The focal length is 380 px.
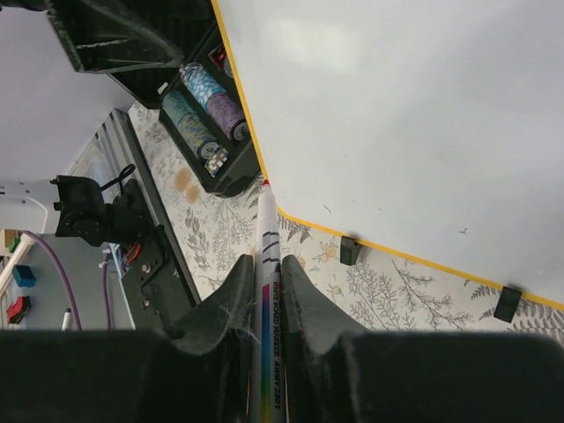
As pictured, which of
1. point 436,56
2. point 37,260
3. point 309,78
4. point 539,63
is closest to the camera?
point 539,63

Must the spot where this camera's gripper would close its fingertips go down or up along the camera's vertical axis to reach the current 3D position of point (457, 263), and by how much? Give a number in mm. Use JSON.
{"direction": "down", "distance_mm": 23}

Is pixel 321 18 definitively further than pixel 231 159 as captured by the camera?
No

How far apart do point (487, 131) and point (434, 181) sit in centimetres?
5.6

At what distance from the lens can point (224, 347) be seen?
0.064 m

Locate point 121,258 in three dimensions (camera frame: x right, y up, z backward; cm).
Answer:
(-28.2, -8.2, -65.5)

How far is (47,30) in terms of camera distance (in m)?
0.643

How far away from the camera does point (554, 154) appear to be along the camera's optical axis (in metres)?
0.224

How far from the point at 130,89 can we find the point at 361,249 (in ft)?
1.463

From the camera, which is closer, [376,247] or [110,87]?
[376,247]

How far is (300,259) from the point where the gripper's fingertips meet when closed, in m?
0.304

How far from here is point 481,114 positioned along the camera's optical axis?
23.7 centimetres

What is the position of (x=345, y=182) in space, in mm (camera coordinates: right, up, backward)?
(58, 26, -348)

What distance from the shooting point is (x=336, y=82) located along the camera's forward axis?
289 millimetres

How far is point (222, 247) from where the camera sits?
527 millimetres

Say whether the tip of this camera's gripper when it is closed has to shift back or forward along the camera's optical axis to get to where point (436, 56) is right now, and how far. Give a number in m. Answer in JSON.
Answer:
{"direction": "forward", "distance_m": 0.084}

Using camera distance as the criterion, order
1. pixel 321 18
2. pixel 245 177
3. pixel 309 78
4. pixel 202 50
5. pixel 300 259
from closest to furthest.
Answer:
1. pixel 321 18
2. pixel 309 78
3. pixel 300 259
4. pixel 245 177
5. pixel 202 50

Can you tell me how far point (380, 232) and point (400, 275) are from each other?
5.6 centimetres

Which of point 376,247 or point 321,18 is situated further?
point 376,247

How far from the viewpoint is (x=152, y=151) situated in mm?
681

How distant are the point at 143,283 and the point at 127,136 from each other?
31.6 cm

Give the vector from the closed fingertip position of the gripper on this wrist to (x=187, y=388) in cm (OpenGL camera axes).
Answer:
(-0.6, -0.2, 10.2)

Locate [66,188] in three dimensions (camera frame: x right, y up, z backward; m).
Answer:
(-0.306, 0.033, -0.529)

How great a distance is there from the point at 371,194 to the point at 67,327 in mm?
654

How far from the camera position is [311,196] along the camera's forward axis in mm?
394

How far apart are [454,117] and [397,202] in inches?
3.61

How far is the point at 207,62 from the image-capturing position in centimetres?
55.5
